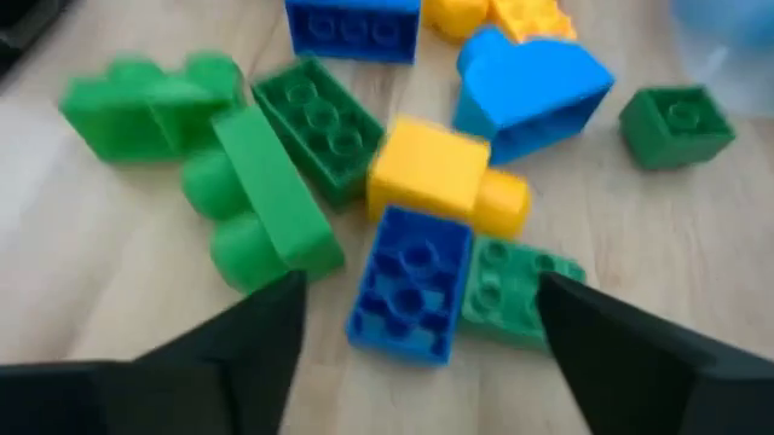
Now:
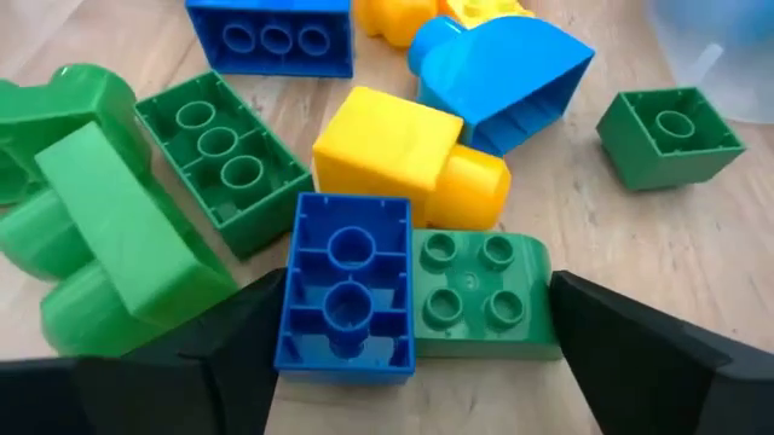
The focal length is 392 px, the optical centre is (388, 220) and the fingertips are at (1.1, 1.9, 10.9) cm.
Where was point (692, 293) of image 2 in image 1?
[689, 252]
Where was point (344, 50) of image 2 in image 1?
[409, 43]
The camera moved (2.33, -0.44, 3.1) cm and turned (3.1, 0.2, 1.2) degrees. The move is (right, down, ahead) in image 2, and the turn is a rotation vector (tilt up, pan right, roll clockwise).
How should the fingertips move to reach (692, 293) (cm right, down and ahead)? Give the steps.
In image 1: (689, 252)
Lens distortion: small
Without the rotation = (689, 252) rotated by (-3.1, -0.2, -1.2) degrees = (689, 267)
Shift in y = 267 - 293 = -26 px
Pixels from centre = 267 - 220 = 47 px
Depth = (focal length × move down - pixels from centre × move ahead) / shift = (392 × (-0.44) - 47 × 3.1) / (-26) = (-172.48 - 145.7) / (-26) = -318.18 / (-26) = 12.2 cm
Right of the camera = (x - centre x) × depth / focal length = (692 - 388) × 12.2 / 392 = 9.5 cm
Down from the camera = (y - centre y) × depth / focal length = (293 - 220) × 12.2 / 392 = 2.3 cm
Offset = (right, down, depth) - fingertips = (9.5, 2.3, 12.2) - (1.1, 1.9, 10.9) = (8.4, 0.4, 1.3) cm
Between the fingers? no
